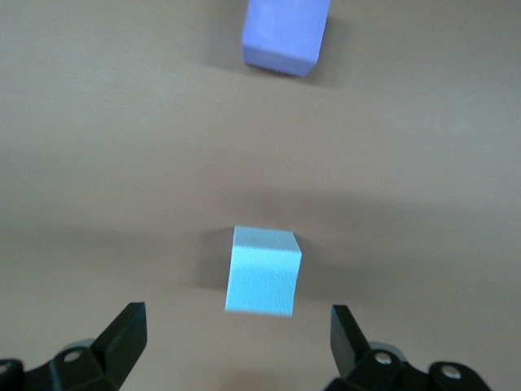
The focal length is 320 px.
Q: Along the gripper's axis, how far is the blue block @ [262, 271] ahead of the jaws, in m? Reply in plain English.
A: Measured along the approach axis, the fingertips are short of the blue block @ [262, 271] by 0.102 meters.
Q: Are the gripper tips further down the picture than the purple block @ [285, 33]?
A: Yes.
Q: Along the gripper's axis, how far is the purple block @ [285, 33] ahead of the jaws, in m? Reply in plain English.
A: Measured along the approach axis, the fingertips are short of the purple block @ [285, 33] by 0.091 meters.
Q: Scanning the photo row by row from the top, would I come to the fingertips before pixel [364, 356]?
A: Yes.
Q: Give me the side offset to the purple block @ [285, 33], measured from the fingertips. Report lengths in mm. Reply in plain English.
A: Measured sideways from the fingers, the position of the purple block @ [285, 33] is 29 millimeters right.
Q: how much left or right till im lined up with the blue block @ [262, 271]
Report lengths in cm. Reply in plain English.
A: The left-right offset of the blue block @ [262, 271] with respect to the end effector is 1.2 centimeters right.
